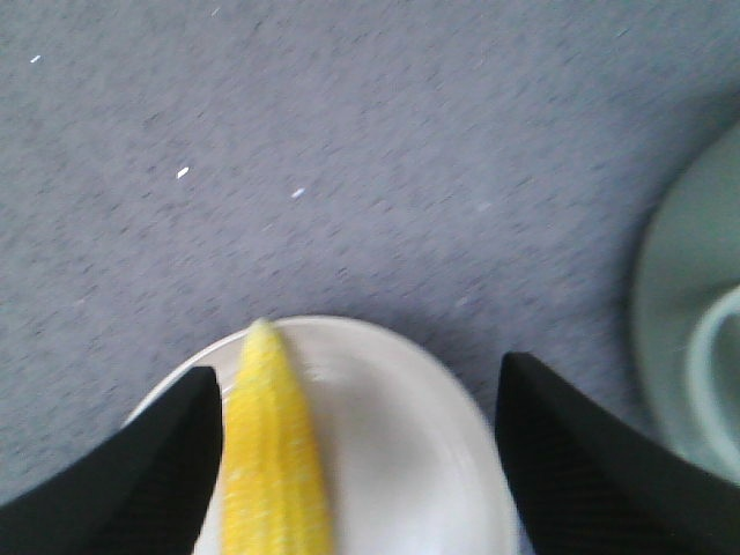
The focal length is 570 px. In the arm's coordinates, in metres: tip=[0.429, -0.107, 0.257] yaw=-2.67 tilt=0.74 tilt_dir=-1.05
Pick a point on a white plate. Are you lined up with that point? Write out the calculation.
White plate: pixel (417, 485)
Where the gripper would land if lowered vertically: (363, 440)
Offset right in the image ≈ 0.026 m
Offset up in the image ≈ -0.020 m
Image right, in the arm's axes = (cos(yaw), sin(yaw)) = (cos(-2.67), sin(-2.67)) = (-0.891, -0.454)
Image up, in the arm's axes = (-sin(yaw), cos(yaw)) = (0.454, -0.891)
Move = offset right * image right + offset up * image up = 0.026 * (-0.891, -0.454) + (-0.020) * (0.454, -0.891) = (-0.032, 0.006) m
New position = tip + move = (0.429, -0.107) + (-0.032, 0.006) = (0.397, -0.101) m
Distance to move = sqrt((-0.032)^2 + 0.006^2) = 0.033 m
Lined up (within 0.02 m)? 0.033 >= 0.02, so no
